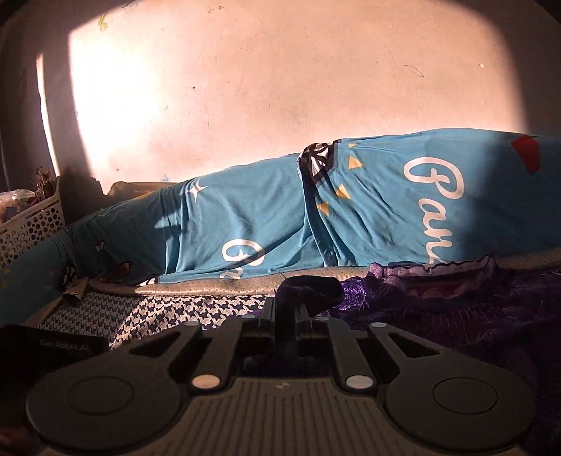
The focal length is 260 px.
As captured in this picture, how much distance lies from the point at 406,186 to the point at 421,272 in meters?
0.110

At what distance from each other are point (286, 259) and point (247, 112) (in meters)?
0.261

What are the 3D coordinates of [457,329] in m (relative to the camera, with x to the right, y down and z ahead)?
(0.167, 0.082, 0.199)

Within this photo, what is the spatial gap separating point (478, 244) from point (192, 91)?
1.769ft

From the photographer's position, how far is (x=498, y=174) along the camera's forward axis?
25.3cm

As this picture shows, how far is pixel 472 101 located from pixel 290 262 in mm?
395

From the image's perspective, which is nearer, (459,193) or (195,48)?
(459,193)

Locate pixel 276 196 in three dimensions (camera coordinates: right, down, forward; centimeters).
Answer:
(-0.7, -6.6, 36.6)

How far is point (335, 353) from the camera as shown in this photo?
0.071 m

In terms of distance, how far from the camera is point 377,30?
0.950 ft

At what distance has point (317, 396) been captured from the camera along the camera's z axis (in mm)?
52

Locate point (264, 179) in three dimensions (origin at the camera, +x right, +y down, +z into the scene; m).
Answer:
(-0.025, -0.093, 0.371)

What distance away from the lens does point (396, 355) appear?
65 mm

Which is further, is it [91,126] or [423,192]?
[91,126]

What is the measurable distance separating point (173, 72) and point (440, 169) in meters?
0.500

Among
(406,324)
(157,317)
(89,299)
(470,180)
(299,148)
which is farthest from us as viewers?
(89,299)

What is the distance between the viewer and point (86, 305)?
45.8 cm

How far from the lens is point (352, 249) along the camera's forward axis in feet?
1.129

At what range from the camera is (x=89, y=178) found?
59.7 centimetres

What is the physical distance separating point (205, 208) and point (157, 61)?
0.348 m

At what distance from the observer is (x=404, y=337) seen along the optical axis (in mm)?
77

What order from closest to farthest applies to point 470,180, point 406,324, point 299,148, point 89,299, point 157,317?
point 406,324, point 470,180, point 157,317, point 299,148, point 89,299

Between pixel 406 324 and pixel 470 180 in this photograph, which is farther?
pixel 470 180
